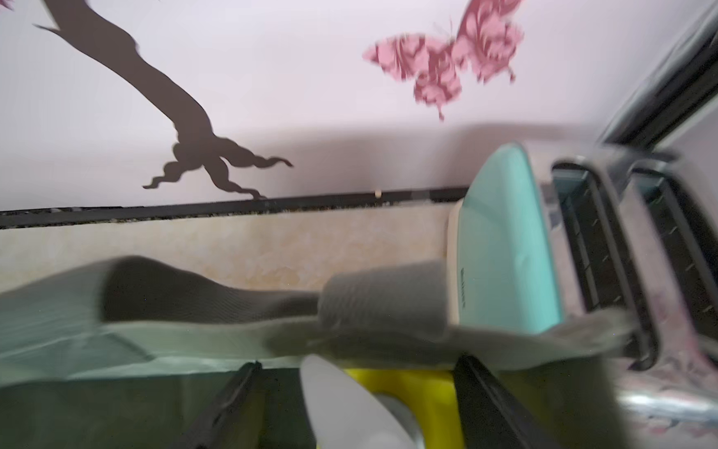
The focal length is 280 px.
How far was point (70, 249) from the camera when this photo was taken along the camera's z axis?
434 millimetres

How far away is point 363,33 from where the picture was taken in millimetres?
286

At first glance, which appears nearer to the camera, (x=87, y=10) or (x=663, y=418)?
(x=663, y=418)

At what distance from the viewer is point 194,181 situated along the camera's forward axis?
0.454 m

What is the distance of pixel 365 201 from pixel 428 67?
0.212 m

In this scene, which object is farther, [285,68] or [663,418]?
[285,68]

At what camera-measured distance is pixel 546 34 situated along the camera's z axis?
0.295m

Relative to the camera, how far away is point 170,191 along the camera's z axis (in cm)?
46.9

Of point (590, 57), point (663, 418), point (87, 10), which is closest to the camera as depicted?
point (663, 418)

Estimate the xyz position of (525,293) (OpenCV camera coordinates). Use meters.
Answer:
(0.122, 0.047, 0.203)

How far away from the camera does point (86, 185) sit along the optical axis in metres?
0.450

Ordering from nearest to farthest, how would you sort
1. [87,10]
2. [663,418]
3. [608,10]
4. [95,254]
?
[663,418] → [87,10] → [608,10] → [95,254]

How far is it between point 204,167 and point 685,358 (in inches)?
21.24

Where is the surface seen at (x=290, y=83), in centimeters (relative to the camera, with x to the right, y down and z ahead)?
(-8.2, -15.8, 32.9)

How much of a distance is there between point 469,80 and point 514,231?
8.01 inches

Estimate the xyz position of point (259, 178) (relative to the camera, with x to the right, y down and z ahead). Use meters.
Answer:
(-0.164, -0.071, 0.454)

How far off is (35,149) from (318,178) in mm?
393

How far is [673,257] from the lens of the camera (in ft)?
0.637

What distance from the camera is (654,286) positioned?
185 mm

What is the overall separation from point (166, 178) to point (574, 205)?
1.795 ft

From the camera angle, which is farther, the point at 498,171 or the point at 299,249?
the point at 299,249

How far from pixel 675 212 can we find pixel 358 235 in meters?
0.327

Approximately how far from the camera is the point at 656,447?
17.8 cm
